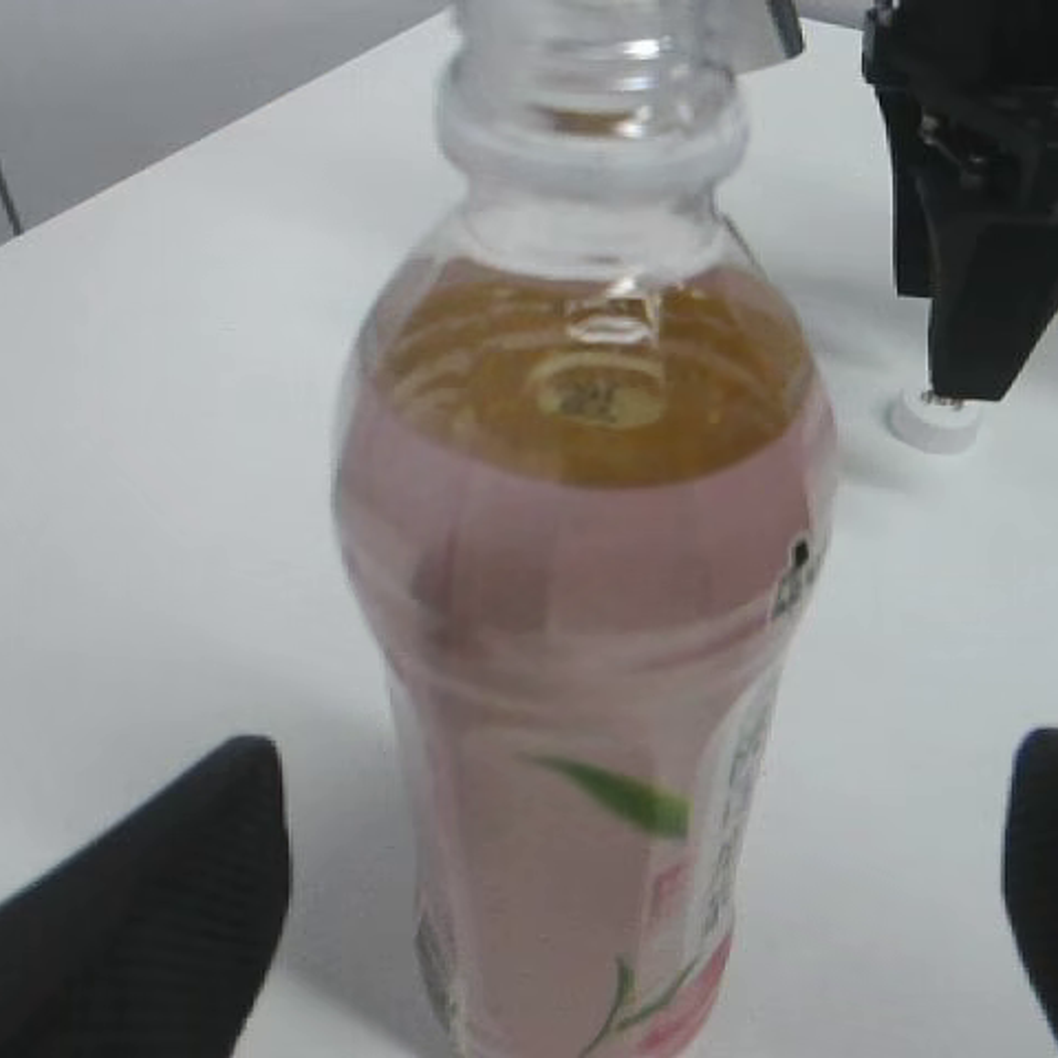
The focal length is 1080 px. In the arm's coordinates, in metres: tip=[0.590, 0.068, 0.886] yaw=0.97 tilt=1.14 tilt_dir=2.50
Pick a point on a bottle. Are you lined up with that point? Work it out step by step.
Bottle: pixel (580, 640)
Where the gripper would land, going straight down: below the picture
Offset right in the picture ≈ -0.009 m
Offset up in the picture ≈ 0.012 m
Picture right, in the arm's axes = (cos(yaw), sin(yaw)) = (cos(0.97), sin(0.97)) = (0.565, 0.825)
Picture up, in the arm's axes = (-sin(yaw), cos(yaw)) = (-0.825, 0.565)
Move = offset right × picture right + offset up × picture up = -0.009 × (0.565, 0.825) + 0.012 × (-0.825, 0.565) = (-0.015, -0.001) m
New position = tip + move = (0.590, 0.068) + (-0.015, -0.001) = (0.575, 0.067) m
Distance to move = √((-0.015)² + (-0.001)²) = 0.015 m
Lined up (within 0.02 m)? 0.015 < 0.02, so yes
